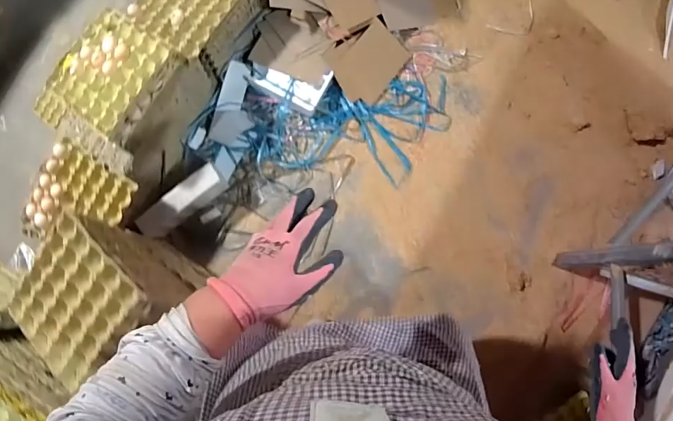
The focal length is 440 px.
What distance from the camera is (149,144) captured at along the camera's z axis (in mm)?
1171

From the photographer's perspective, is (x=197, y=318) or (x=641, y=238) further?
(x=641, y=238)

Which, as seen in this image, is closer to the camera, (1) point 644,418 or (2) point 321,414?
(2) point 321,414

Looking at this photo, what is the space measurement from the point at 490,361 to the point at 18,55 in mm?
2277

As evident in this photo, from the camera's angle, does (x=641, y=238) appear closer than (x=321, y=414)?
No

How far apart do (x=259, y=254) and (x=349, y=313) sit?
0.987m

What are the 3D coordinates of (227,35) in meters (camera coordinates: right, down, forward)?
(-0.338, -0.528, 1.227)

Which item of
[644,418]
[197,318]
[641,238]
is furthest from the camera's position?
[641,238]

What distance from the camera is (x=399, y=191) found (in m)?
1.427

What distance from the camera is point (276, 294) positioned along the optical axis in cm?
40.4

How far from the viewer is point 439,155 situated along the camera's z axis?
145.9 cm

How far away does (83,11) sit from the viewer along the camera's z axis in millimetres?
1505

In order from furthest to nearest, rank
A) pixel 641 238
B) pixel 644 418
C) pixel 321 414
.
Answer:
pixel 641 238, pixel 644 418, pixel 321 414

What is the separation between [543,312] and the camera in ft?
4.554

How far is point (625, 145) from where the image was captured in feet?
4.937

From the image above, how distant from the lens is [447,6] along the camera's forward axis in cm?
151.3

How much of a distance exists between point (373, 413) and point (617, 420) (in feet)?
1.103

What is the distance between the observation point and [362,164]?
1.424 meters

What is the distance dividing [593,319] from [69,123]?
191.9 centimetres

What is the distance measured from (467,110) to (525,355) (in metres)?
0.892

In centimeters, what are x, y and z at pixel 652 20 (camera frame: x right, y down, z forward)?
(161.3, -87.2, 161.0)

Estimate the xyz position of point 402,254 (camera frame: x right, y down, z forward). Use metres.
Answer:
(0.214, 0.145, 1.405)

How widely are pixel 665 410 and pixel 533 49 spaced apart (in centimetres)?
142.2
